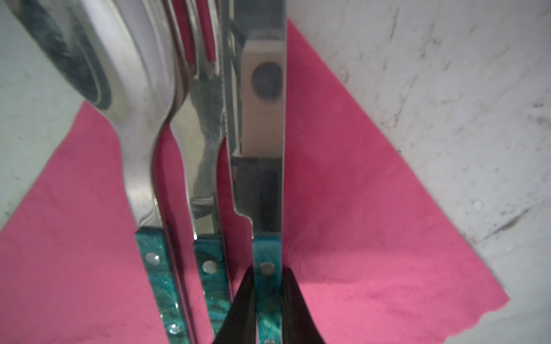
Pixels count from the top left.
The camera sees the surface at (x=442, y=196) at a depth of 8.2cm.
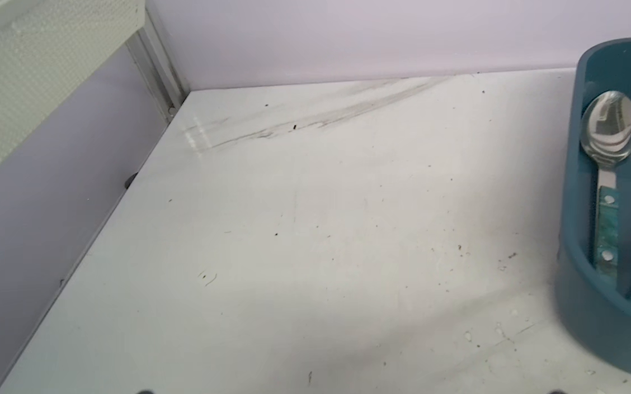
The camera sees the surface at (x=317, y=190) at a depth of 32.3cm.
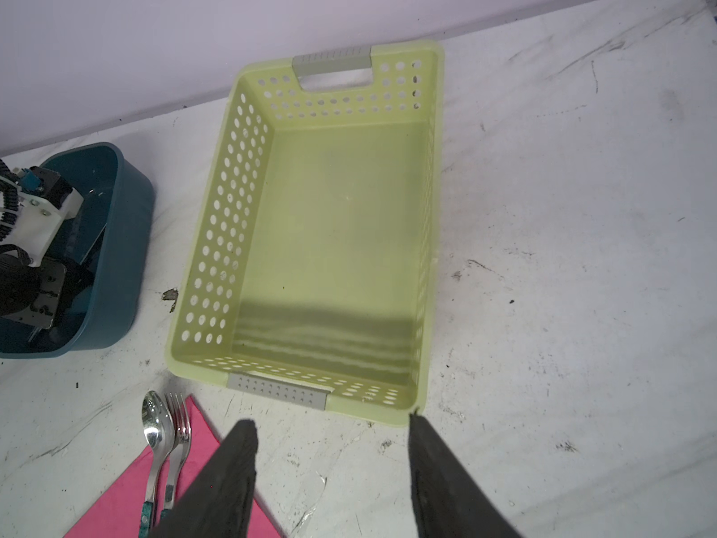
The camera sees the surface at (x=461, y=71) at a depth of 35.2cm.
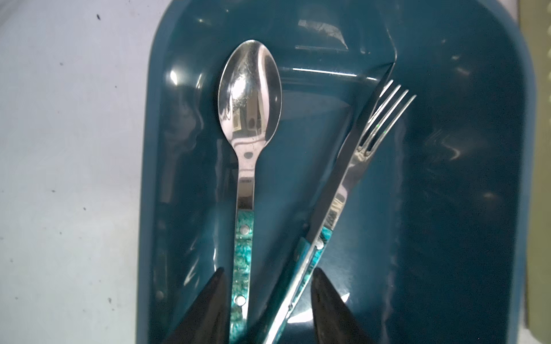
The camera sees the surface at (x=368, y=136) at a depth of 13.2cm.
